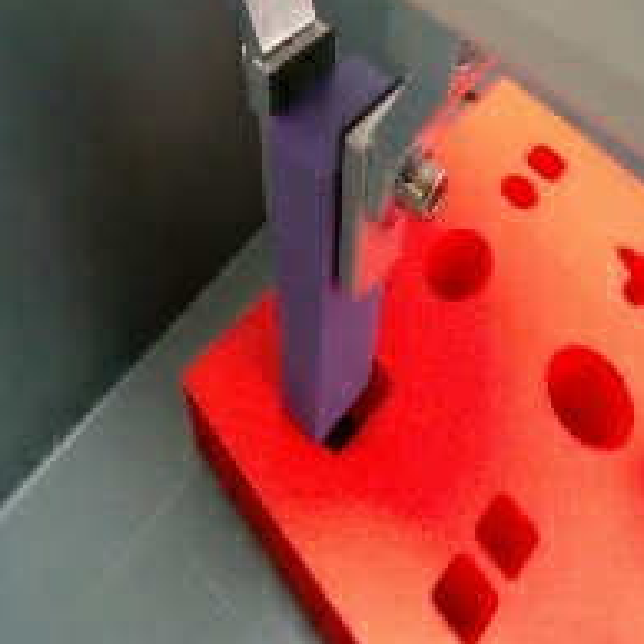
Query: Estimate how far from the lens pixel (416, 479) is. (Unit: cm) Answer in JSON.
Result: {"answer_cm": 19.5}
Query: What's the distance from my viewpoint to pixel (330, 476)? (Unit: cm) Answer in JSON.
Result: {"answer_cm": 19.3}
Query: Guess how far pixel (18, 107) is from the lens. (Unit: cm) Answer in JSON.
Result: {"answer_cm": 18.4}
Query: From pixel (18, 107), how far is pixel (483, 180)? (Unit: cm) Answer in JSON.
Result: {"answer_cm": 20.9}
